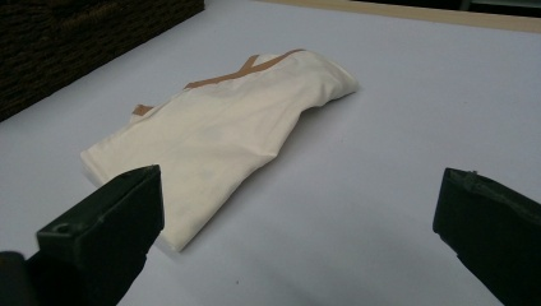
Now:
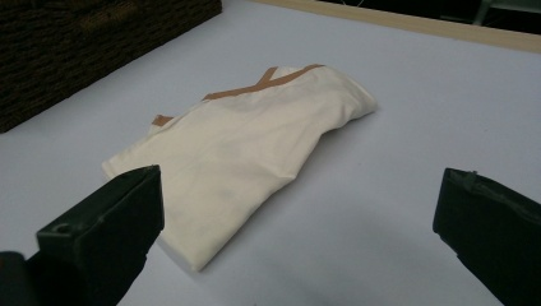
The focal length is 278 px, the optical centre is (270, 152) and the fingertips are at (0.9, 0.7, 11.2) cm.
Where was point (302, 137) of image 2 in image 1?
[282, 117]
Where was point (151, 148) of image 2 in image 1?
[131, 136]
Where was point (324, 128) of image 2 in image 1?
[304, 106]
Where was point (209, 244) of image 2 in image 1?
[190, 223]
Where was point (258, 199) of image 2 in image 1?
[239, 178]
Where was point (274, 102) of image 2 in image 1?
[256, 87]
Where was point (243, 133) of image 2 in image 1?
[224, 117]
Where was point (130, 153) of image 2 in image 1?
[110, 142]
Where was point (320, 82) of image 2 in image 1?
[301, 65]
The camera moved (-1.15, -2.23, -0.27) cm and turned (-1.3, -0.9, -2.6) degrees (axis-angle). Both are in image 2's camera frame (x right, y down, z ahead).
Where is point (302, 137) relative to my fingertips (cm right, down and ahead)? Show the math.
Same point in image 1: (282, 117)
Lens distortion: small
With the camera's turn undone = (282, 117) rotated by (1.3, 0.9, 2.6) degrees = (288, 111)
Disparity in y = 111 - 137 = -26 px
Pixels from centre = 111 - 152 = -41 px
Depth = (focal length * move down - pixels from centre * move ahead) / disparity = (278 * (-2.23) - (-41) * (-0.27)) / (-26) = (-619.94 - 11.07) / (-26) = -631.01 / (-26) = 24.3 cm
Right of the camera = (x - centre x) * depth / focal length = (302 - 270) * 24.3 / 278 = 2.8 cm
Down from the camera = (y - centre y) * depth / focal length = (137 - 152) * 24.3 / 278 = -1.3 cm
From the fingertips = (right, down, depth) - fingertips = (2.8, -1.3, 24.3) - (0.9, 0.7, 11.2) = (1.9, -2.0, 13.1) cm
Would the fingertips close on that exact spot? no
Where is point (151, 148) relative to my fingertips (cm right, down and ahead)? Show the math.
Same point in image 1: (131, 136)
Lens distortion: small
With the camera's turn undone = (131, 136) rotated by (1.3, 0.9, 2.6) degrees = (137, 124)
Disparity in y = 124 - 148 = -24 px
Pixels from centre = 124 - 152 = -28 px
Depth = (focal length * move down - pixels from centre * move ahead) / disparity = (278 * (-2.23) - (-28) * (-0.27)) / (-24) = (-619.94 - 7.56) / (-24) = -627.5 / (-24) = 26.1 cm
Right of the camera = (x - centre x) * depth / focal length = (151 - 270) * 26.1 / 278 = -11.2 cm
Down from the camera = (y - centre y) * depth / focal length = (148 - 152) * 26.1 / 278 = -0.4 cm
From the fingertips = (right, down, depth) - fingertips = (-11.2, -0.4, 26.1) - (0.9, 0.7, 11.2) = (-12.1, -1.1, 14.9) cm
Would the fingertips close on that exact spot? no
